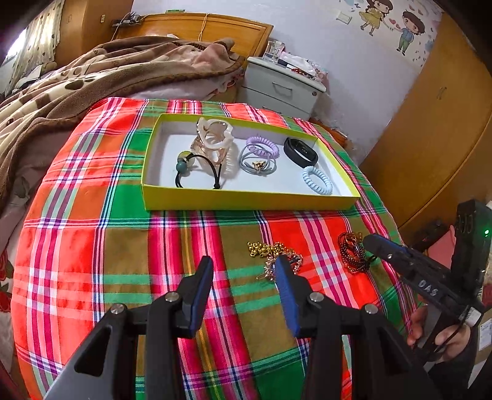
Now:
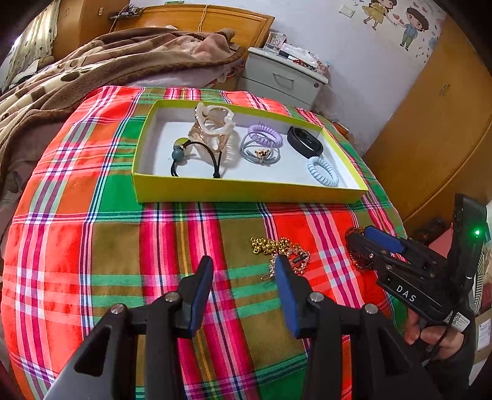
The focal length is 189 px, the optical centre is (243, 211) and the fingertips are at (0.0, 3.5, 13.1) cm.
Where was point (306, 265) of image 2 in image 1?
[299, 267]
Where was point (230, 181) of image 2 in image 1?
[229, 192]
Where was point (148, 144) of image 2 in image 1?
[154, 156]
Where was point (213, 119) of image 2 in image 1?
[213, 132]
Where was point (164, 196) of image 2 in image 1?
[169, 205]
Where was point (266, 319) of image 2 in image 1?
[262, 315]
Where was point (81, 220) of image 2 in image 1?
[94, 225]
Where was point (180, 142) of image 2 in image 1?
[183, 155]
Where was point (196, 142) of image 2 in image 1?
[198, 155]
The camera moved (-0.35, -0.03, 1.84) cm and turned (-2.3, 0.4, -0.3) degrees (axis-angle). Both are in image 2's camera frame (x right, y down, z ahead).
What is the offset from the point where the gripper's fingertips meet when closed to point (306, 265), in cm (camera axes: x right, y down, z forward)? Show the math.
Match in image 1: (299, 267)
Lens distortion: small
Without the rotation = (299, 267) rotated by (2.3, -0.4, 0.3) degrees = (297, 259)
Parallax in x = 297 − 306 = -9 px, too small to triangulate
Estimated depth ≈ 16.4 cm
Right of the camera ≈ 5.9 cm
Down from the camera ≈ 5.0 cm
From the fingertips = (right, down, depth) − fingertips = (5.9, 5.0, 16.4) − (0.0, 3.5, 13.1) = (5.9, 1.5, 3.3) cm
Between the fingers? no
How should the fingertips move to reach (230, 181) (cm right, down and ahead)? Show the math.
Match in image 1: (229, 192)
Lens distortion: small
Without the rotation = (229, 192) rotated by (2.3, -0.4, 0.3) degrees = (228, 184)
Parallax in y = 184 − 181 = 3 px, too small to triangulate
Estimated depth ≈ 15.0 cm
Right of the camera = (x − centre x) × depth ÷ focal length = (230 − 243) × 15.0 ÷ 189 = -1.0 cm
Down from the camera = (y − centre y) × depth ÷ focal length = (181 − 211) × 15.0 ÷ 189 = -2.4 cm
From the fingertips = (right, down, depth) − fingertips = (-1.0, -2.4, 15.0) − (0.0, 3.5, 13.1) = (-1.0, -5.9, 1.9) cm
Between the fingers? no
